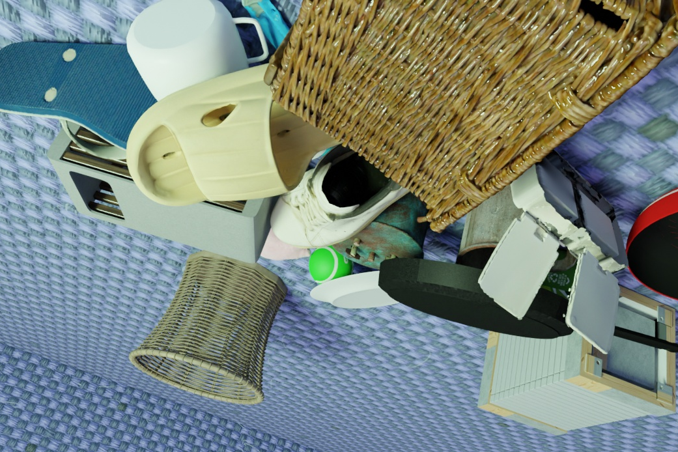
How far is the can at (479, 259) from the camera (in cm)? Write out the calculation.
Edges: (459, 254), (569, 289)
True span ≈ 14.3 cm
Apparent span = √((569 − 459)² + (289 − 254)²) = 115 px
Focal length ≈ 600 px
Depth = focal length × true span / apparent span = 600 × 14.3 / 115 = 74.6 cm
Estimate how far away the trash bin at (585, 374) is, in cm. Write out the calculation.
Edges: (480, 389), (675, 353)
True span ≈ 28.5 cm
Apparent span = √((675 − 480)² + (389 − 353)²) = 198 px
Depth = focal length × true span / apparent span = 600 × 28.5 / 198 = 86.4 cm
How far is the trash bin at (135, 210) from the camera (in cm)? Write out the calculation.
Edges: (48, 158), (268, 228)
True span ≈ 27.2 cm
Apparent span = √((268 − 48)² + (228 − 158)²) = 231 px
Depth = focal length × true span / apparent span = 600 × 27.2 / 231 = 70.6 cm
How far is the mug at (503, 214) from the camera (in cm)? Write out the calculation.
Edges: (456, 260), (576, 261)
True span ≈ 12.8 cm
Apparent span = √((576 − 456)² + (261 − 260)²) = 120 px
Depth = focal length × true span / apparent span = 600 × 12.8 / 120 = 64.0 cm
